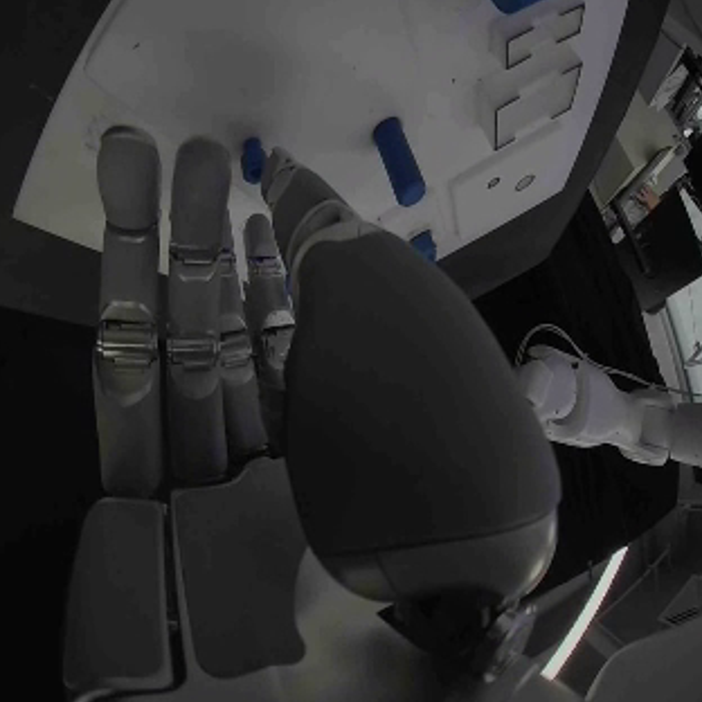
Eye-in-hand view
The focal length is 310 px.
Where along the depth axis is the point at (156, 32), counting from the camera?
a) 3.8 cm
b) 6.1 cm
b) 6.1 cm
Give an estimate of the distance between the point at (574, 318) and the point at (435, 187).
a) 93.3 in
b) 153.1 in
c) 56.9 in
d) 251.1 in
c) 56.9 in
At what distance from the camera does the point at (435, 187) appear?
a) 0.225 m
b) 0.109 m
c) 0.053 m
a) 0.225 m
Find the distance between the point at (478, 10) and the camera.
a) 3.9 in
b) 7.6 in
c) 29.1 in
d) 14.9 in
a) 3.9 in
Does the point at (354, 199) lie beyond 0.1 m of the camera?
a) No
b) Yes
b) Yes
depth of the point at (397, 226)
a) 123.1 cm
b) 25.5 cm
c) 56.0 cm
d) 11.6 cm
b) 25.5 cm
